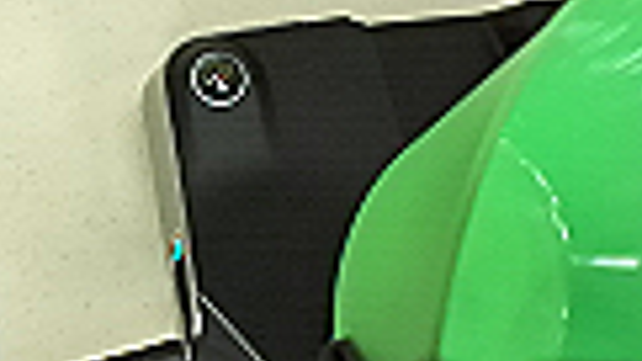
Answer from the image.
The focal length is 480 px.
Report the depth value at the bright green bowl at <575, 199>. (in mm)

193 mm

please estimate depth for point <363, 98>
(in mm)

508 mm

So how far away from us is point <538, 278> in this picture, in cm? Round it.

19 cm

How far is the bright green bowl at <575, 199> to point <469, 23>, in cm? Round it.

54 cm

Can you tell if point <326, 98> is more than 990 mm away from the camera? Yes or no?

No

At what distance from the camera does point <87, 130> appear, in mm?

698 mm

